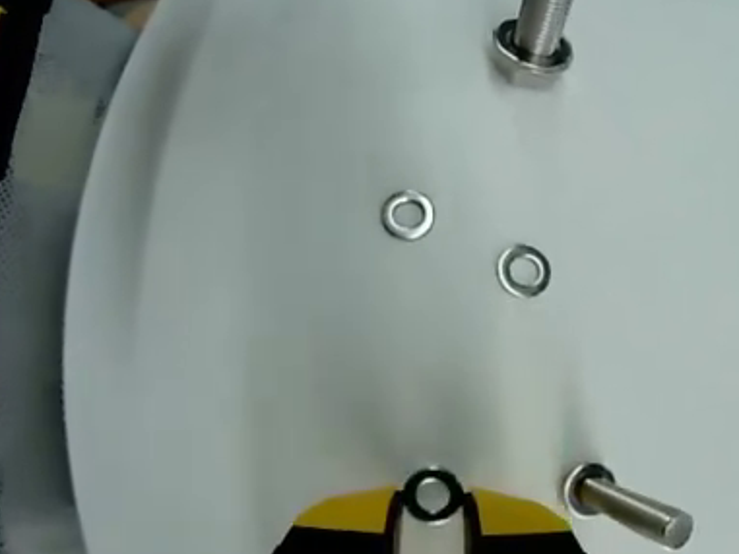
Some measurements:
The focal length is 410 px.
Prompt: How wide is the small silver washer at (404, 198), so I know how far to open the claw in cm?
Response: 1.8

